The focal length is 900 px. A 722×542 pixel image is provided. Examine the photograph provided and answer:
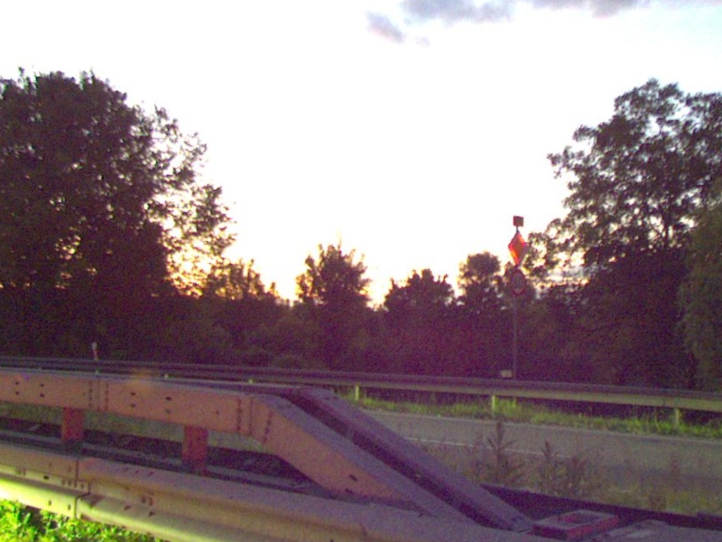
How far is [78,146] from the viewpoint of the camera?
36.2 metres

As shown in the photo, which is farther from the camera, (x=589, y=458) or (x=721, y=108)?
(x=721, y=108)

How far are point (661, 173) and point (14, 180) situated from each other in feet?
77.0

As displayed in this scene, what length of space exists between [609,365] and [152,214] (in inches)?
765

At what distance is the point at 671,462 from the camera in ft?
37.0

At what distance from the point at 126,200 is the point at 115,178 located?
201 centimetres

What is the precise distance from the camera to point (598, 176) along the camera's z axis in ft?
118

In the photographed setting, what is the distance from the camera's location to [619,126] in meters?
32.5

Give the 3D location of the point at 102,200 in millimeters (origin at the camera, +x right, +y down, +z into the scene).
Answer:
(-9130, -2408, 32698)

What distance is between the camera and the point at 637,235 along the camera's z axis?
102 feet

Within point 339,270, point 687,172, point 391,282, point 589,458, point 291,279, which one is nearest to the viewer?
point 589,458

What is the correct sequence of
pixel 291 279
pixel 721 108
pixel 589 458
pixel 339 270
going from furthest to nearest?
pixel 291 279
pixel 339 270
pixel 721 108
pixel 589 458

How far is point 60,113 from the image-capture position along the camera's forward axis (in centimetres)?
3535

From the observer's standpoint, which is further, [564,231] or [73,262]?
[564,231]

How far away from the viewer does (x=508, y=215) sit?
18987 millimetres

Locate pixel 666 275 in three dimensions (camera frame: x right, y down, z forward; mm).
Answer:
(10779, 158, 31123)

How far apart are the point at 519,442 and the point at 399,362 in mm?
23596

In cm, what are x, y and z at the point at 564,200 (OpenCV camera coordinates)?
(801, -269, 3507)

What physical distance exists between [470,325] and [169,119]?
14461 mm

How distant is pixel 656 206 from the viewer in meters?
34.7

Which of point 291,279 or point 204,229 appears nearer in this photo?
point 204,229

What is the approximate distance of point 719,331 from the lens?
18.7 meters

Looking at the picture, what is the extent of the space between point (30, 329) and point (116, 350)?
3821 mm
